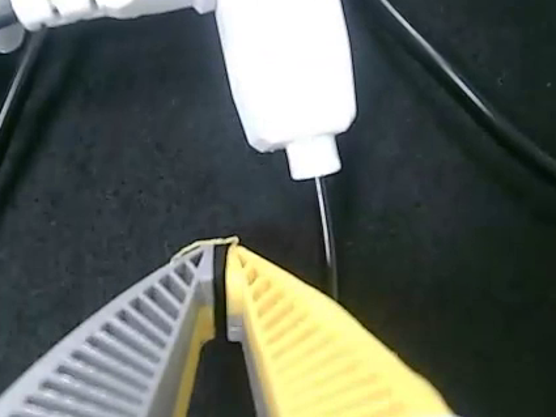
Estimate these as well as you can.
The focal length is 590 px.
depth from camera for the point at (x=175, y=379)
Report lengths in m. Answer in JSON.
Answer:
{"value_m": 0.097}
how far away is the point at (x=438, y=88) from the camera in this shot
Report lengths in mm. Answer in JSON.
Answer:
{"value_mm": 135}
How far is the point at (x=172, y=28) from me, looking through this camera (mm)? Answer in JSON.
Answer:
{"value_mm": 131}
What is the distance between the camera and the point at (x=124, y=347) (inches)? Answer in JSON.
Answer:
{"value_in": 3.7}
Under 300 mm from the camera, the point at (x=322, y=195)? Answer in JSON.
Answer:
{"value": true}
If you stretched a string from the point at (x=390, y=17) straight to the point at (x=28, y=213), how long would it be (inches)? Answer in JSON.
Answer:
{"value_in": 3.6}
